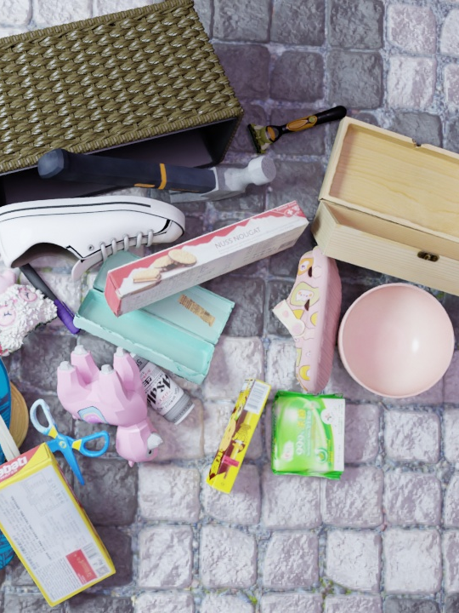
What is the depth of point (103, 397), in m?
0.957
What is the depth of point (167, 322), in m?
1.004
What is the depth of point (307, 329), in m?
0.993
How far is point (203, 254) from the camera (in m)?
0.982
